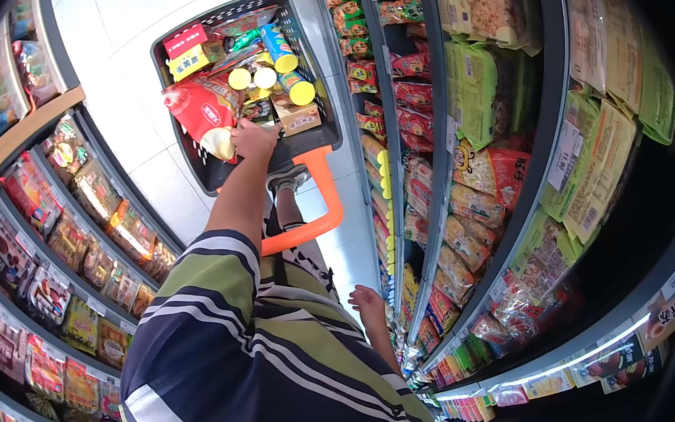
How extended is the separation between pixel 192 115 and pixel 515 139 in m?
0.83

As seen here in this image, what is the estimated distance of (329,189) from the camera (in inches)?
20.25

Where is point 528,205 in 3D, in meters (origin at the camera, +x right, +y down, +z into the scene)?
(0.340, -0.014, 0.341)

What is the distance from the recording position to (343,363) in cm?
21.2

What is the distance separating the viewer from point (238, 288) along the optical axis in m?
0.20

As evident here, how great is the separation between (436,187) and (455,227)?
0.473ft

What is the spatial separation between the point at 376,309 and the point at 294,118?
0.54 meters

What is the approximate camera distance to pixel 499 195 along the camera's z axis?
0.54 m

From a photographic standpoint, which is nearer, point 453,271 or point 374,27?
point 374,27

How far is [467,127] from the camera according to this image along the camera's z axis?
47.9 centimetres

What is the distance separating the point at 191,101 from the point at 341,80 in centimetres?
72.1

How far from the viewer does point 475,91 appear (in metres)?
0.39

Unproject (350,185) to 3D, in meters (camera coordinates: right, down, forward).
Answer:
(0.085, -0.164, 1.574)

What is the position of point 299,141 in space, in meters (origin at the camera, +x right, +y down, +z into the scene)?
(-0.103, -0.194, 0.656)

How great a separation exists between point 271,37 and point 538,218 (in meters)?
0.83

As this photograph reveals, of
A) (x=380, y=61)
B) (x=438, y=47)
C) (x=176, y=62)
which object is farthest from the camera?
(x=380, y=61)

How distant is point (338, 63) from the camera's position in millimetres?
957

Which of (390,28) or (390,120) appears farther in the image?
(390,120)

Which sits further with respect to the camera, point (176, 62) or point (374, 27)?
point (374, 27)

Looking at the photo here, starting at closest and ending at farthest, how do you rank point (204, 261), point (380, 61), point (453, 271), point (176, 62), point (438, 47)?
point (204, 261), point (438, 47), point (176, 62), point (380, 61), point (453, 271)

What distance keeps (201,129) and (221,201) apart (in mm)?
368

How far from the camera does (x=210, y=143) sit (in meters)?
0.57

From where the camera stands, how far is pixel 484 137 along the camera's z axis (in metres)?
0.45
